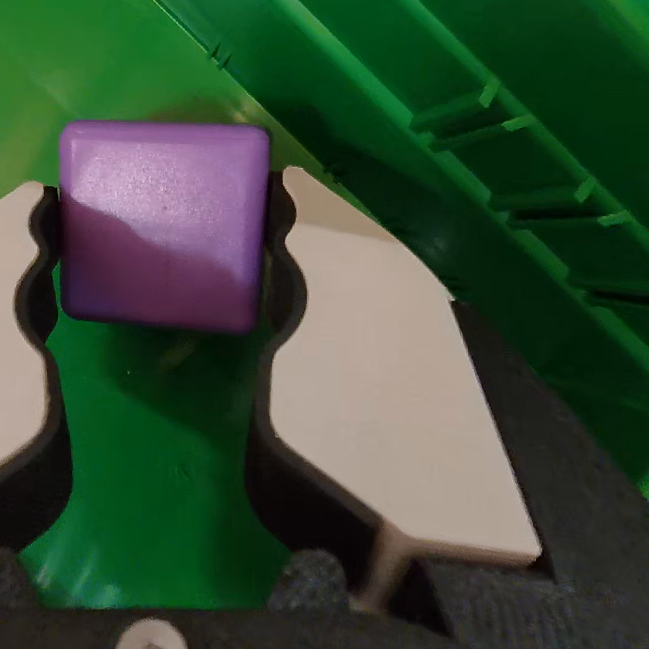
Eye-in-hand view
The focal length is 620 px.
Can you tell me which is farther away, the surface at (278, 19) or the surface at (33, 384)?
The surface at (278, 19) is the more distant one.
Can you tell me which is farther away, the surface at (322, 453) or the surface at (149, 468)?
The surface at (149, 468) is the more distant one.
Can you tell me which is farther away, the surface at (98, 56) or the surface at (373, 367)?
The surface at (98, 56) is the more distant one.
